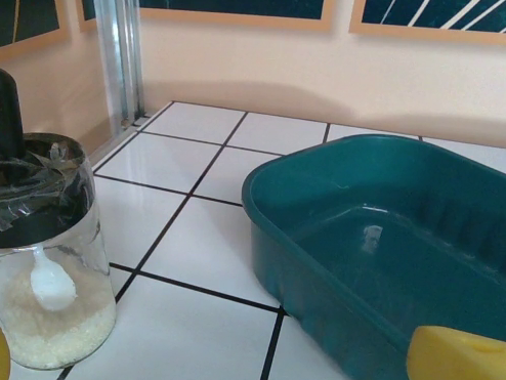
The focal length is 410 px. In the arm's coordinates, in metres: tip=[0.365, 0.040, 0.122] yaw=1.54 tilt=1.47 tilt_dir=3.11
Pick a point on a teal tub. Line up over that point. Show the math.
Teal tub: pixel (385, 235)
Where the gripper would land: below the image
Error right in the image ~ 0.134 m
Error up in the image ~ 0.175 m
Image right, in the arm's axes = (cos(yaw), sin(yaw)) = (cos(1.54), sin(1.54)) = (0.031, 1.000)
Image up, in the arm's axes = (-sin(yaw), cos(yaw)) = (-1.000, 0.031)
Move = error right * image right + error up * image up = 0.134 * (0.031, 1.000) + 0.175 * (-1.000, 0.031) = (-0.171, 0.139) m
Goal = tip + move = (0.365, 0.040) + (-0.171, 0.139) = (0.194, 0.179) m
Distance to move = sqrt((-0.171)**2 + 0.139**2) = 0.220 m
Lined up before moving (within 0.02 m)? 0.220 >= 0.02, so no
